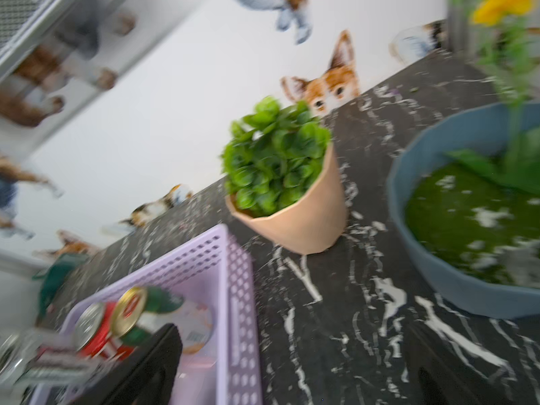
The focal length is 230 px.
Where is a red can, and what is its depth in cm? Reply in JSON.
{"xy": [96, 342], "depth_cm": 27.6}
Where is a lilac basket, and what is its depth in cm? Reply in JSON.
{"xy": [206, 269], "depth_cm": 38.1}
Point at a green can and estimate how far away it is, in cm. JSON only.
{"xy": [150, 307], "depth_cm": 26.3}
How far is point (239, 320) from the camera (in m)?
0.267
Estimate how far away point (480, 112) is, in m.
0.176
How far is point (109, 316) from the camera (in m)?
0.292
